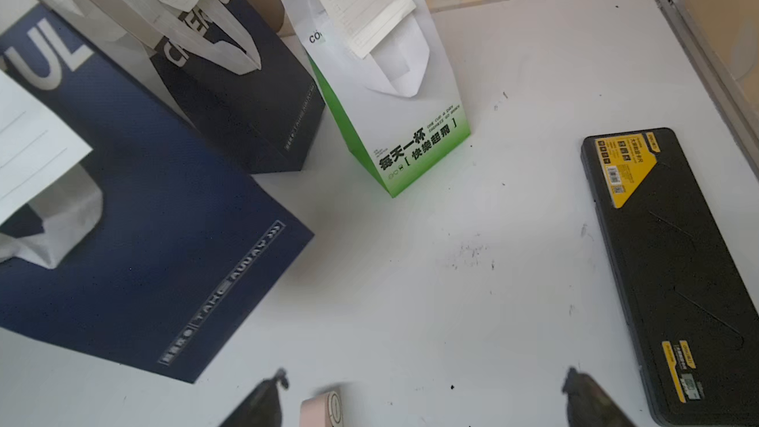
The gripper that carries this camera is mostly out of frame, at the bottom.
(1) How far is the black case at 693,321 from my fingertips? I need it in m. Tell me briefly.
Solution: roughly 0.300 meters
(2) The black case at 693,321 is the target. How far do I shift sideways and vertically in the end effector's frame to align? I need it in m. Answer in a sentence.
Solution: Shift 0.212 meters to the right and 0.137 meters down.
